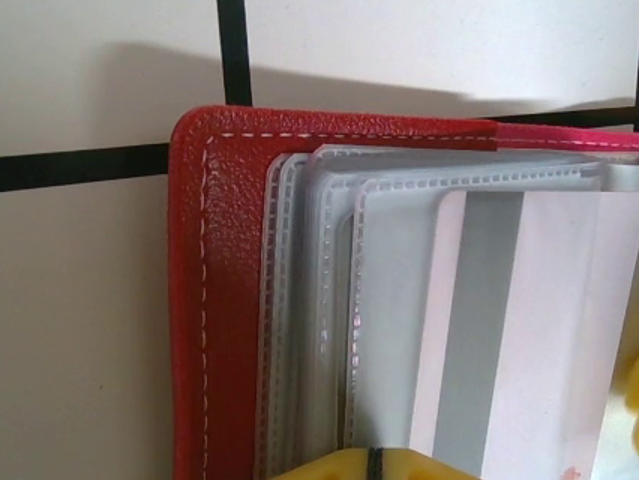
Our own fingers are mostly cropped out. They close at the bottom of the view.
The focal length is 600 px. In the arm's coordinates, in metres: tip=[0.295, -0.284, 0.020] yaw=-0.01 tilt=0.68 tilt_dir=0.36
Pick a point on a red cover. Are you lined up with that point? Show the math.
Red cover: pixel (225, 318)
Spot straight below the gripper: (328, 443)
Gap right in the picture ≈ -0.021 m
Gap up in the picture ≈ 0.029 m
Picture right, in the arm's axes = (cos(yaw), sin(yaw)) = (cos(-0.01), sin(-0.01)) = (1.000, -0.010)
Picture up, in the arm's axes = (-sin(yaw), cos(yaw)) = (0.010, 1.000)
Move = gap right · picture right + gap up · picture up = -0.021 · (1.000, -0.010) + 0.029 · (0.010, 1.000) = (-0.021, 0.029) m
Goal = tip + move = (0.295, -0.284) + (-0.021, 0.029) = (0.274, -0.255) m
Length of the move = √((-0.021)² + 0.029²) = 0.036 m
Lined up (within 0.02 m)? 0.036 ≥ 0.02, so no
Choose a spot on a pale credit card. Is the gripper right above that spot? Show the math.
Pale credit card: pixel (534, 332)
Spot straight below the gripper: (328, 443)
Gap right in the picture ≈ 0.038 m
Gap up in the picture ≈ 0.015 m
Picture right, in the arm's axes = (cos(yaw), sin(yaw)) = (cos(-0.01), sin(-0.01)) = (1.000, -0.010)
Picture up, in the arm's axes = (-sin(yaw), cos(yaw)) = (0.010, 1.000)
Move = gap right · picture right + gap up · picture up = 0.038 · (1.000, -0.010) + 0.015 · (0.010, 1.000) = (0.038, 0.015) m
Goal = tip + move = (0.295, -0.284) + (0.038, 0.015) = (0.333, -0.269) m
Length of the move = √(0.038² + 0.015²) = 0.041 m
Lined up (within 0.02 m)? 0.041 ≥ 0.02, so no
